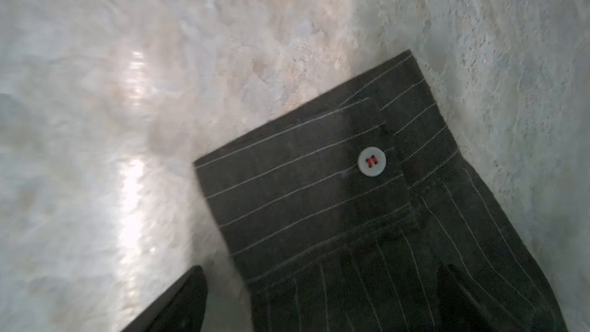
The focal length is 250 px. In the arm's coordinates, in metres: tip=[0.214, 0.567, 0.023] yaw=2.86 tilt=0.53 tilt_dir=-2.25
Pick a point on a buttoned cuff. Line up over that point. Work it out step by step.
Buttoned cuff: pixel (301, 193)
Spot straight below the gripper: (308, 266)
Offset right in the picture ~ -0.003 m
Offset up in the picture ~ 0.027 m
Picture right, in the arm's axes = (cos(yaw), sin(yaw)) = (cos(2.86), sin(2.86)) = (-0.961, 0.278)
Picture up, in the arm's axes = (-sin(yaw), cos(yaw)) = (-0.278, -0.961)
Move = offset right * picture right + offset up * picture up = -0.003 * (-0.961, 0.278) + 0.027 * (-0.278, -0.961) = (-0.005, -0.027) m
New position = tip + move = (0.214, 0.567) + (-0.005, -0.027) = (0.209, 0.540) m
Length of the move = sqrt((-0.005)**2 + (-0.027)**2) = 0.027 m
Lined up already (within 0.02 m)? 0.027 >= 0.02, so no
